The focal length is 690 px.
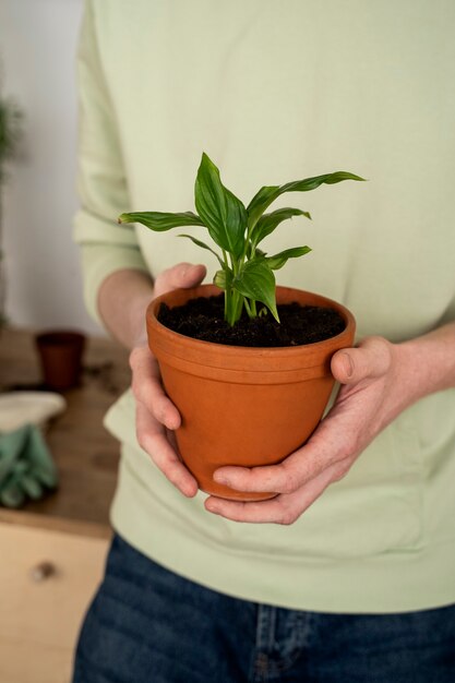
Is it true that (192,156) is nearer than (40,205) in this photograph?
Yes

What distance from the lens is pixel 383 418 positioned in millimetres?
583

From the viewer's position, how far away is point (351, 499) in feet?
2.28

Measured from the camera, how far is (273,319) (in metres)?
0.53

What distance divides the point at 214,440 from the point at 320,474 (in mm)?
88

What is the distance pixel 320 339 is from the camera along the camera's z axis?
50cm

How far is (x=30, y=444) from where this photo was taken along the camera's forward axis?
116cm

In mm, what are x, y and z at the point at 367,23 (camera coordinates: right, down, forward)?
(126, -287, 626)

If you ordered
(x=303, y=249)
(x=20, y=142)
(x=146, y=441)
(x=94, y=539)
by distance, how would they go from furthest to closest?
(x=20, y=142)
(x=94, y=539)
(x=146, y=441)
(x=303, y=249)

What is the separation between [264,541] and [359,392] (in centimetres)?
24

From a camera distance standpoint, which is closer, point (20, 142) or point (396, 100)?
point (396, 100)

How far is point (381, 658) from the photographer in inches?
27.8

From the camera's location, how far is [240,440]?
0.52m

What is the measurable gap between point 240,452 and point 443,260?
0.29 metres

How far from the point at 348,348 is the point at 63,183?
1348 mm

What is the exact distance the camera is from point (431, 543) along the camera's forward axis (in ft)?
2.31

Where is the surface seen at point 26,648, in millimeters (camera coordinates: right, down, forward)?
(-330, 504, 1141)

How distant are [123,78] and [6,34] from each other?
1006 mm

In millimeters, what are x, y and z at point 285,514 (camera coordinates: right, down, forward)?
(44, 133, 533)

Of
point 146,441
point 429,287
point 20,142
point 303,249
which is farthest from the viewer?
point 20,142

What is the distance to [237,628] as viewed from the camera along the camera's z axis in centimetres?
75

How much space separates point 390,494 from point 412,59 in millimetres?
414
